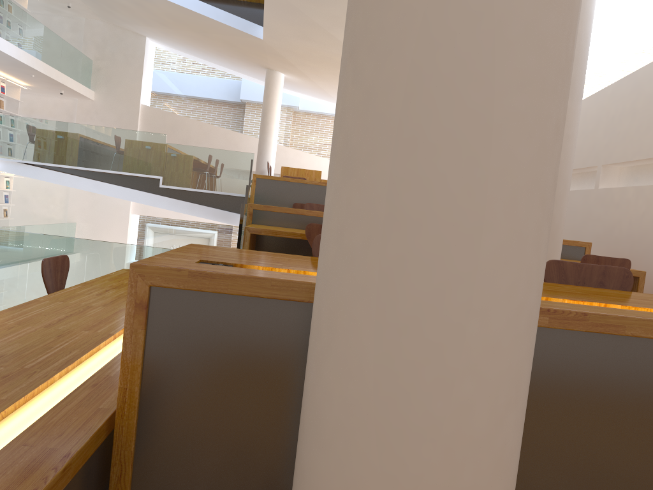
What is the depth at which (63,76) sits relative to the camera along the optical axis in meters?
12.4

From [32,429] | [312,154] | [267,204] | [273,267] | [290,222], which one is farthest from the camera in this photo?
[312,154]

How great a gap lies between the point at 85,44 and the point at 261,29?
6.42 metres

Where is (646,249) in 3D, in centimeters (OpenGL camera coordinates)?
(299, -4, -527)

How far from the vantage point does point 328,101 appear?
49.1 feet

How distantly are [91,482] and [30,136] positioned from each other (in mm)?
10287

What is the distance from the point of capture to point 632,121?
5727mm

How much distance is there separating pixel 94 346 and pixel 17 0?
1397 centimetres

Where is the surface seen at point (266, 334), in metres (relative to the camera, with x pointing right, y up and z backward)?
(-0.14, -0.21, -1.35)

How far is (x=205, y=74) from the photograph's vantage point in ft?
48.5

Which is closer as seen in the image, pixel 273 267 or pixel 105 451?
pixel 105 451

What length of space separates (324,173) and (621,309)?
13.5 meters

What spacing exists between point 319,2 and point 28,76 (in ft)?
25.4

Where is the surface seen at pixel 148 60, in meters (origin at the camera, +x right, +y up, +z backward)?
(-4.63, 4.78, -14.69)

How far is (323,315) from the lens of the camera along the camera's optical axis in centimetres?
102

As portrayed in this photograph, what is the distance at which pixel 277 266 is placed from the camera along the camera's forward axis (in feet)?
5.30

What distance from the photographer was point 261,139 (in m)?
12.9

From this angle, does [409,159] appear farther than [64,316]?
No

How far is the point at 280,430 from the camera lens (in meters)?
1.37

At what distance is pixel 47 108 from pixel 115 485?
15.2m

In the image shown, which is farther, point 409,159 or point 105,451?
point 105,451

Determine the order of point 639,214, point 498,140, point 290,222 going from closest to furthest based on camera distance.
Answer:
point 498,140, point 290,222, point 639,214

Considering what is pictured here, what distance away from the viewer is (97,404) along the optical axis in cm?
143
